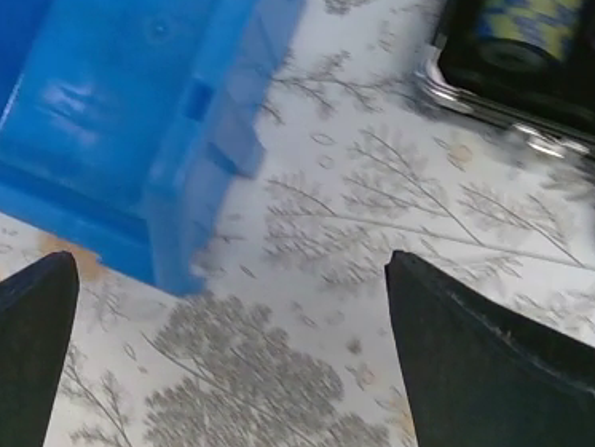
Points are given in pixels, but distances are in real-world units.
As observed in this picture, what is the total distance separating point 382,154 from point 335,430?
0.422ft

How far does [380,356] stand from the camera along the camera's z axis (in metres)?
0.29

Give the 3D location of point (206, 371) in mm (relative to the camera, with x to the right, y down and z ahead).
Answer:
(-43, 70, 298)

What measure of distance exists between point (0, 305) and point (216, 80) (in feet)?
0.36

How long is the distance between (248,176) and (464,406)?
0.689ft

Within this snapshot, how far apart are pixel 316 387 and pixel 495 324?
20.1cm

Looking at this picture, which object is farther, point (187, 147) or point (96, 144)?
point (96, 144)

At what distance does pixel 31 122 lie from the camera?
0.31 metres

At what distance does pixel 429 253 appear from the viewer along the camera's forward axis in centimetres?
29.5

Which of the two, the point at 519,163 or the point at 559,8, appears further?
the point at 519,163

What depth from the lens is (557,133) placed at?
0.26m

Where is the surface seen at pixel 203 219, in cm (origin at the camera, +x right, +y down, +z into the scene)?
(-4.2, -0.2, 28.0)

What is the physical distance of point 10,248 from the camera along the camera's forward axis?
310 millimetres

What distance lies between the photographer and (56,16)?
0.31 meters

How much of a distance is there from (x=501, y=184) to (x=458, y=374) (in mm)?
201

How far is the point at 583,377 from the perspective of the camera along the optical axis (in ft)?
0.27

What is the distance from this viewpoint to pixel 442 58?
265mm

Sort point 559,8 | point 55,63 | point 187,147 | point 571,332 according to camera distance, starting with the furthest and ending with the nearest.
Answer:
point 55,63
point 571,332
point 559,8
point 187,147

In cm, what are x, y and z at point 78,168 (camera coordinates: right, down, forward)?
(-11.0, -2.8, 30.6)

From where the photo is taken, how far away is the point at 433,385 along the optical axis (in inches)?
4.84

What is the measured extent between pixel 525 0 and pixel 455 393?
195 millimetres

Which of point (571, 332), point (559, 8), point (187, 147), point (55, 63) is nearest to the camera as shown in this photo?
point (187, 147)
